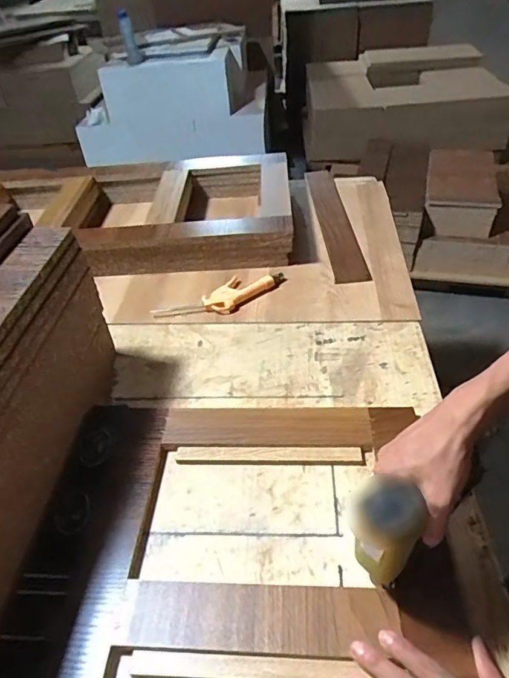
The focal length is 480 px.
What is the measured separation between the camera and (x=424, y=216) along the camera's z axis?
207.3 cm

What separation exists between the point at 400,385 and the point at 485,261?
1.718 metres

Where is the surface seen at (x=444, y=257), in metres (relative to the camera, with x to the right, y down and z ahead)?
(0.847, -0.365, 2.160)

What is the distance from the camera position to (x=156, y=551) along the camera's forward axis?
535 mm

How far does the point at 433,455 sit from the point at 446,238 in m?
1.945

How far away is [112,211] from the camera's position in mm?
1269

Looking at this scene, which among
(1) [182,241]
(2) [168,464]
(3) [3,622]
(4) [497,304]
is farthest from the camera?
(4) [497,304]

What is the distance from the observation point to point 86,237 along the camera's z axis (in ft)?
3.019

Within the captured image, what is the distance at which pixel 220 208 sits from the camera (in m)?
1.249

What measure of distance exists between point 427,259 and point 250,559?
190.5 cm

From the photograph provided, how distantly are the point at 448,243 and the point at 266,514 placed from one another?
189.6 cm

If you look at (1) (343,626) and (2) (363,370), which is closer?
(1) (343,626)

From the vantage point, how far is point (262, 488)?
59.1 centimetres

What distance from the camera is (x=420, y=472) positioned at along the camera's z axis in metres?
0.416

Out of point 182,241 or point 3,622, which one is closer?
point 3,622

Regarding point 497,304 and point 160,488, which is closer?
point 160,488

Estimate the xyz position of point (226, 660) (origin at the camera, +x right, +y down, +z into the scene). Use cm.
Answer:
(-2.6, 29.5, 44.5)

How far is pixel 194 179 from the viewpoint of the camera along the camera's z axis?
3.821 feet

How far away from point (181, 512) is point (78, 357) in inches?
9.70

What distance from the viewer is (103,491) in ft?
1.927

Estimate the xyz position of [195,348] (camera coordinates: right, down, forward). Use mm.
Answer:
(-97, 16, 796)

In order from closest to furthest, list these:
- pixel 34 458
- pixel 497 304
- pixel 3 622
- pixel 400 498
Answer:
pixel 400 498
pixel 3 622
pixel 34 458
pixel 497 304

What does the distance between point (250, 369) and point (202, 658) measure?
15.57 inches
